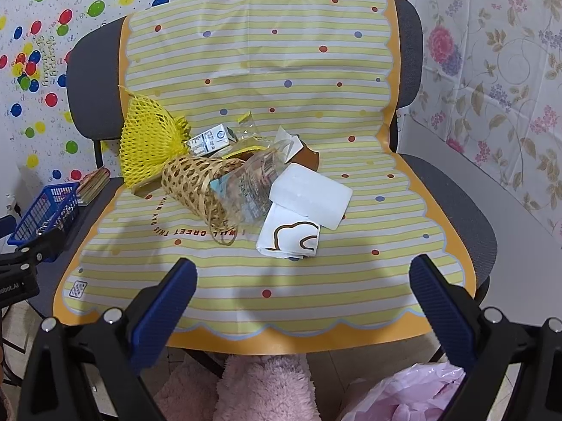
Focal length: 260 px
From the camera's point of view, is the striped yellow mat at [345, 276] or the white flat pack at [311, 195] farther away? the white flat pack
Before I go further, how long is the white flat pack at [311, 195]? approximately 10.0 cm
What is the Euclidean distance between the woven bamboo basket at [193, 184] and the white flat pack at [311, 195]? approximately 15.2 cm
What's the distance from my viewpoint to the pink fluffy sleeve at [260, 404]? approximately 23.5 cm
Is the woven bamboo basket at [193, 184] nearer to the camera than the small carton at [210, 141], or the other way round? the woven bamboo basket
